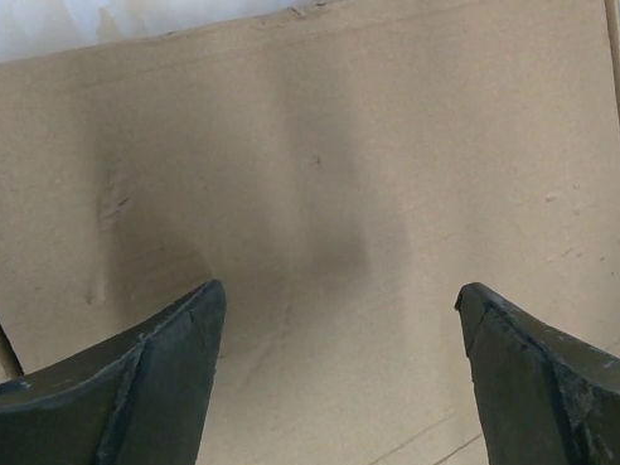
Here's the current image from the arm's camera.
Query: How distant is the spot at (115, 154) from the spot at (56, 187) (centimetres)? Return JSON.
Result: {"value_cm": 1.7}
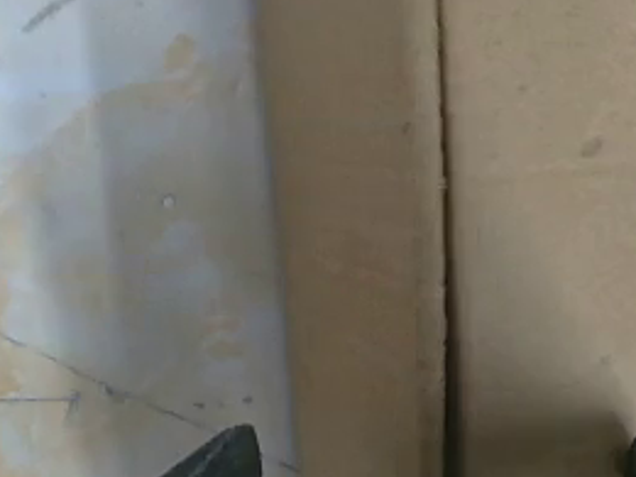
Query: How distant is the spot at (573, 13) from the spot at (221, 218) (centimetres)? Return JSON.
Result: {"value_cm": 7.6}
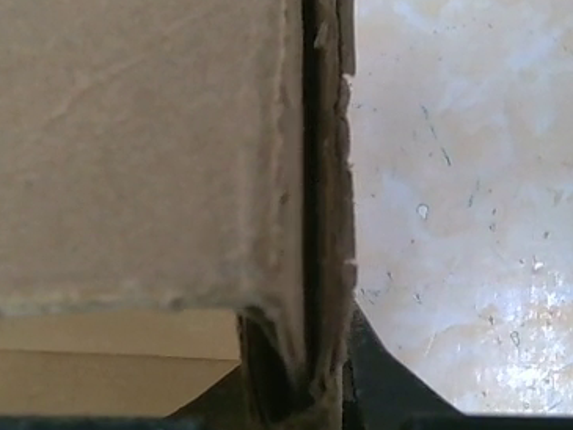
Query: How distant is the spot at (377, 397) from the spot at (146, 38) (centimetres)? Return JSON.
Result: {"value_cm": 5.6}
